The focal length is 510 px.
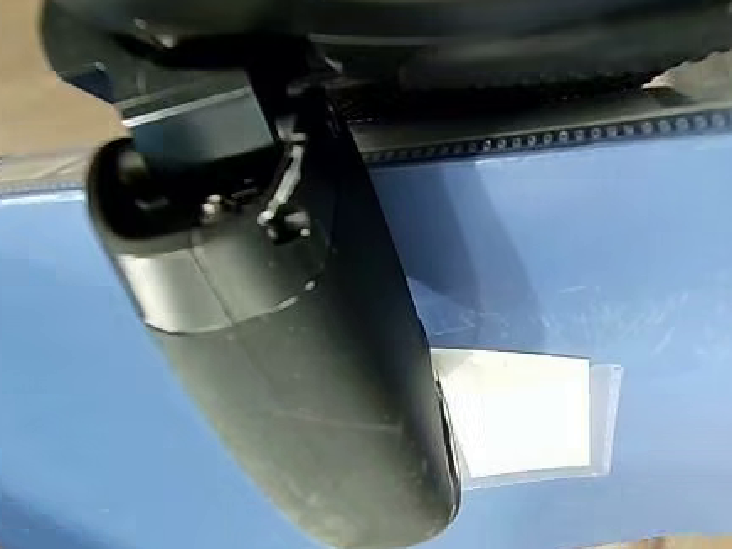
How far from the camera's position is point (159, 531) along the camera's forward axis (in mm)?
164

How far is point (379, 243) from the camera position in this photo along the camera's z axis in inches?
2.79

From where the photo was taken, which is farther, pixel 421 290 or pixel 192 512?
pixel 192 512

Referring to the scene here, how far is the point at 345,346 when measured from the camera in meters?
0.063

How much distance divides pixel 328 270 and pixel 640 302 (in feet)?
0.218

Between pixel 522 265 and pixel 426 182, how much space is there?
0.97 inches

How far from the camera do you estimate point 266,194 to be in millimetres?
56

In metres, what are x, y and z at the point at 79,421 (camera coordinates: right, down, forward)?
(-0.066, 0.035, 0.129)

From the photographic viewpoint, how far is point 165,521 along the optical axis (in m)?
0.159

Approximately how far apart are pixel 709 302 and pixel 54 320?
127mm

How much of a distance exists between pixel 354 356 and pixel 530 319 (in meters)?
0.047

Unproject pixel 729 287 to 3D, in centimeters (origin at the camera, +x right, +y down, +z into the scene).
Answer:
(6.8, 0.2, 8.7)

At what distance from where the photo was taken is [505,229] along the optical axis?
0.085m

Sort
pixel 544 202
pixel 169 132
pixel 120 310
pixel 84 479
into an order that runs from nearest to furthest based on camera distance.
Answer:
pixel 169 132 → pixel 544 202 → pixel 120 310 → pixel 84 479

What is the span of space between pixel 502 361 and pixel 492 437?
0.108 ft

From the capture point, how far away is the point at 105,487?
0.488 ft

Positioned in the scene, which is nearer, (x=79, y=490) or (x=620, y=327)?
(x=620, y=327)

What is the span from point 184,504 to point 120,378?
55mm

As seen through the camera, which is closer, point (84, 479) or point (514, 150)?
point (514, 150)

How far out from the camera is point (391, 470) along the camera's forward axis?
7.5 centimetres

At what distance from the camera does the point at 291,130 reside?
0.059m

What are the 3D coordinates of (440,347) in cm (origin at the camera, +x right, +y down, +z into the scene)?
(1.5, 1.5, 10.2)

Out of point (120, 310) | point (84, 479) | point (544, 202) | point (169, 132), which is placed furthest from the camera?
point (84, 479)
